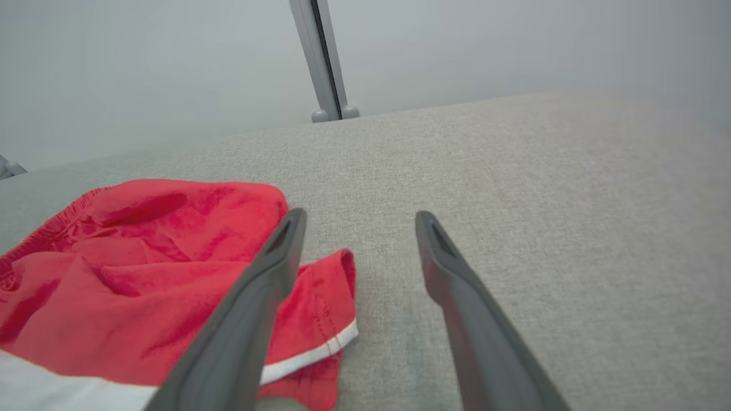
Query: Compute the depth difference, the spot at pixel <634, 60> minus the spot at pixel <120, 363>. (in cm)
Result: 39.3 centimeters
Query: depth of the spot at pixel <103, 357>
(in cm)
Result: 11.9 centimeters
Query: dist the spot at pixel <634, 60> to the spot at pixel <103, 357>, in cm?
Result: 82.3 centimeters
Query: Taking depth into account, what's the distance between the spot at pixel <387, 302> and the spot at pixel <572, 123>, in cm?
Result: 25.0 centimeters
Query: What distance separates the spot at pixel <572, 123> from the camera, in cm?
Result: 26.2 centimeters
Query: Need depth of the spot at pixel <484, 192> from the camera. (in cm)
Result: 21.2 centimeters
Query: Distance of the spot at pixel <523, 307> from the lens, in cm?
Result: 15.0 centimeters
